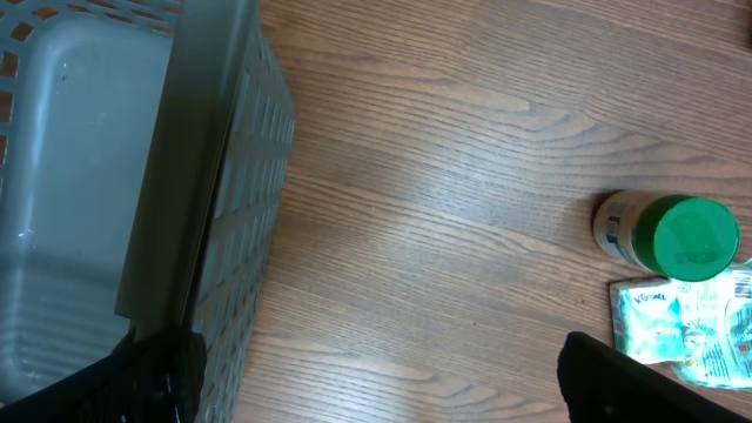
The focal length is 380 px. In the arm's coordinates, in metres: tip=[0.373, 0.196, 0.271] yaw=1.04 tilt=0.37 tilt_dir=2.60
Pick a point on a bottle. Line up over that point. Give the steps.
Bottle: pixel (672, 233)
Spot straight below the gripper: (374, 221)
Error right in the image ~ 0.226 m
Error up in the image ~ 0.005 m (measured parallel to the ground, though from here the point appears below the landing spot)
Image right, in the arm's axes = (cos(yaw), sin(yaw)) = (cos(1.04), sin(1.04)) = (0.506, 0.862)
Image up, in the arm's axes = (-sin(yaw), cos(yaw)) = (-0.862, 0.506)
Move = error right * image right + error up * image up = 0.226 * (0.506, 0.862) + 0.005 * (-0.862, 0.506) = (0.110, 0.197) m
Target = tip + move = (0.373, 0.196) + (0.110, 0.197) = (0.483, 0.393) m
Length of the move = sqrt(0.110**2 + 0.197**2) = 0.226 m
Lined up to begin with (within 0.02 m)? 0.226 >= 0.02, so no
